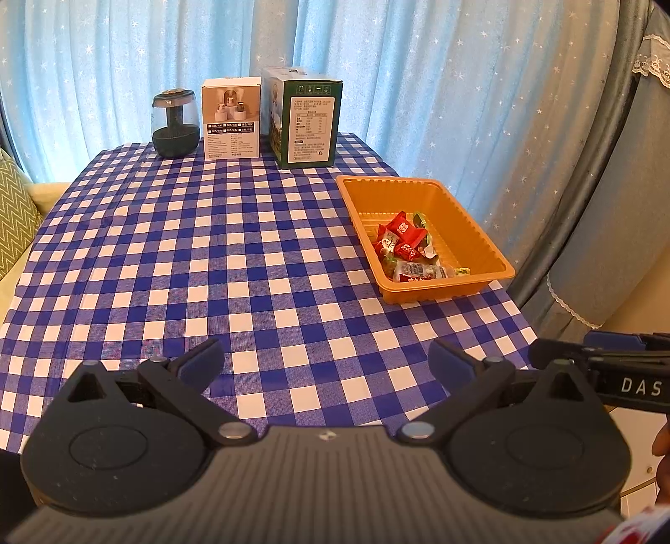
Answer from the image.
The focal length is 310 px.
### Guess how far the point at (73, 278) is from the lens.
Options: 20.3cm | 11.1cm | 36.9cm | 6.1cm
36.9cm

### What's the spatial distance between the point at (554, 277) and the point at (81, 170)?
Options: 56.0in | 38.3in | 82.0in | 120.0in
82.0in

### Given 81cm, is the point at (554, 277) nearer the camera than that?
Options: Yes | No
No

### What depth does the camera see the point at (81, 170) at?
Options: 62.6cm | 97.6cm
97.6cm

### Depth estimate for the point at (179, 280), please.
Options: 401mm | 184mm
401mm

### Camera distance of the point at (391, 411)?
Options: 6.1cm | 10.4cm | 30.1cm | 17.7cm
30.1cm

